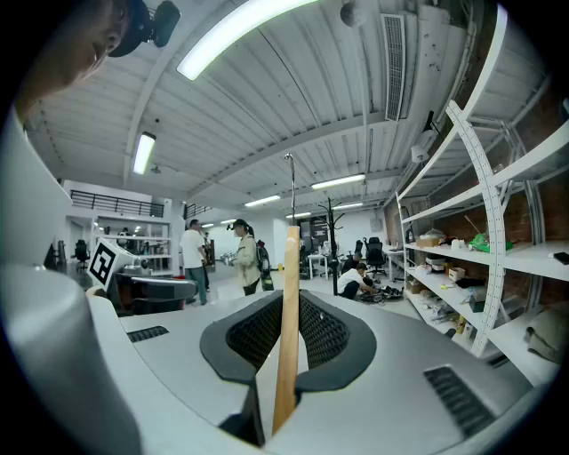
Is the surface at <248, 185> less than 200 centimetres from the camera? no
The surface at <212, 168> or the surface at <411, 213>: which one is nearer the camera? the surface at <411, 213>
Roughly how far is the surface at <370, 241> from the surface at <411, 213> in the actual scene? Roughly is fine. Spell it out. two hundred four centimetres
